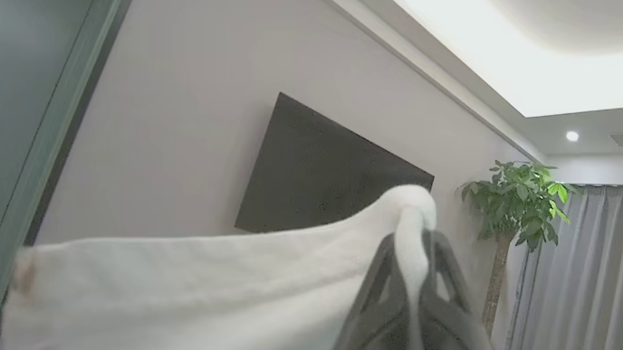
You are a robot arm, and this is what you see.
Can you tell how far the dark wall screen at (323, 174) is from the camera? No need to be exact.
248 cm
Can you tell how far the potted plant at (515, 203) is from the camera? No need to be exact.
302 cm
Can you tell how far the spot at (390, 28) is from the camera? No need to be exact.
281 cm
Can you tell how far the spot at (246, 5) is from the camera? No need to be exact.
236 cm
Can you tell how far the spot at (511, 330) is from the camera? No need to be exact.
357 cm
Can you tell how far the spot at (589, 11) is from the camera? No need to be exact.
235 cm
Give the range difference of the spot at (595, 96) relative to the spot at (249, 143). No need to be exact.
52 cm
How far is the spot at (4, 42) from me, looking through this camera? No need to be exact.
283 cm
